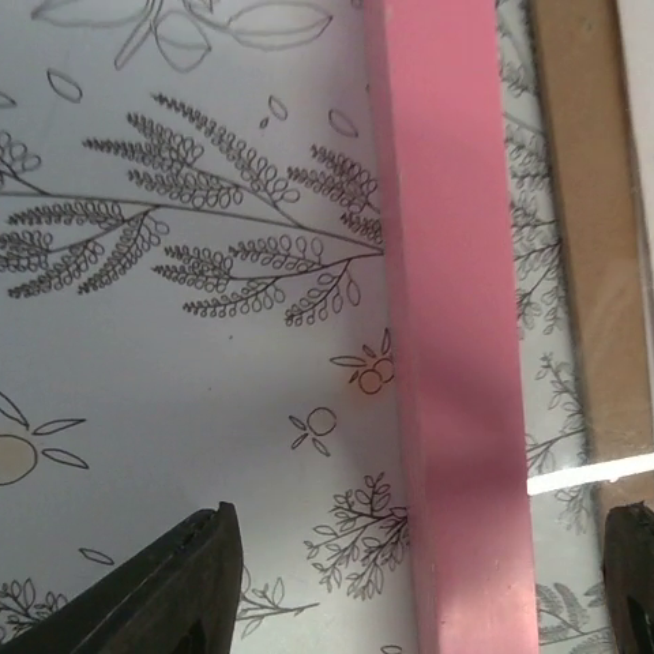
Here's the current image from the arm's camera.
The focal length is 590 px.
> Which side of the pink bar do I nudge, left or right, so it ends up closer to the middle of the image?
Right.
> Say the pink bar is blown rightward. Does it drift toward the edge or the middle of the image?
The edge.
